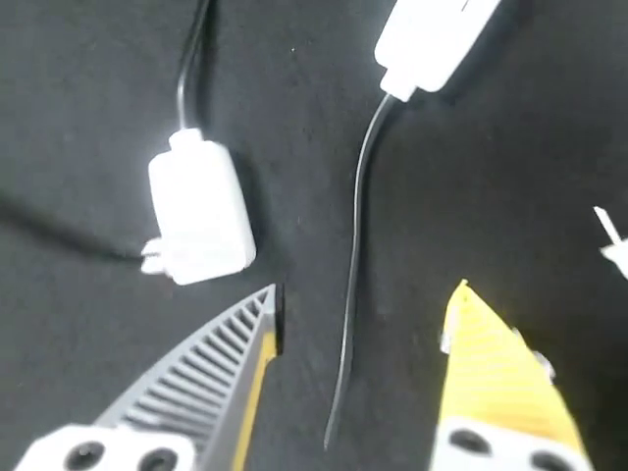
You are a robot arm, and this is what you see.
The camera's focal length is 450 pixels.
1. In this picture, how far from the camera is point column 291, row 444, in cm? Digits only.
18.5
2. What's the camera depth reading for point column 316, row 124, in cm? Digits only.
17.5
3. Distance from camera to point column 423, row 40: does it exceed 20 cm? Write 1 for yes and 0 for no.
0
4. In three-dimensional space, how far apart are point column 382, row 56 and the socket @ column 201, row 217, in cm? Digits only.
8.6
5. Along the viewing direction, how far away is the socket @ column 201, row 217, in cm? Digits only.
15.7
